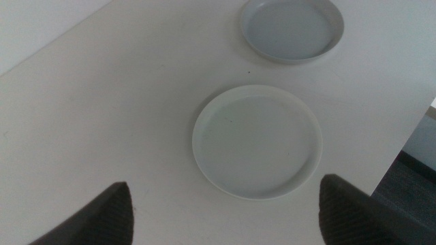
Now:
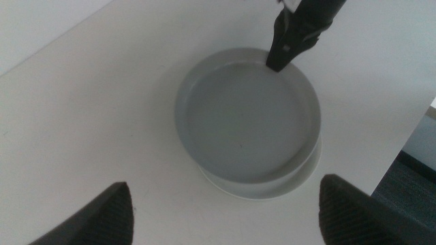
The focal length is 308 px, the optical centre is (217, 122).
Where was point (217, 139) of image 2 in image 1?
[215, 141]
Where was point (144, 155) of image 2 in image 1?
[144, 156]
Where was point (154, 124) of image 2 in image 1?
[154, 125]
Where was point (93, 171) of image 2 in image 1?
[95, 172]
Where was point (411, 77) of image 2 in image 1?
[406, 80]
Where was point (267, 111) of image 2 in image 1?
[264, 113]
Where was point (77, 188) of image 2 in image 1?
[79, 188]
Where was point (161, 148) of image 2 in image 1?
[161, 149]
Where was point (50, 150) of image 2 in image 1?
[52, 150]
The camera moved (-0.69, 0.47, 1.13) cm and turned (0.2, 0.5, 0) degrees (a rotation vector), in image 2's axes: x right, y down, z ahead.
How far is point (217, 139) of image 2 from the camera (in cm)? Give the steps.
In image 1: (215, 141)
Lens distortion: small
Corrected for the turn = (215, 141) rotated by (-0.2, -0.5, 0) degrees = (212, 142)
Parallax in x = 212 - 217 = -5 px, too small to triangulate
Depth by eye ≈ 45.9 cm
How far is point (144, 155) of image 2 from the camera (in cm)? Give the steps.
In image 1: (144, 156)
Lens distortion: small
Corrected for the turn = (144, 156) rotated by (-0.2, -0.5, 0) degrees = (141, 157)
Parallax in x = 141 - 144 = -3 px, too small to triangulate
Depth by eye ≈ 46.6 cm
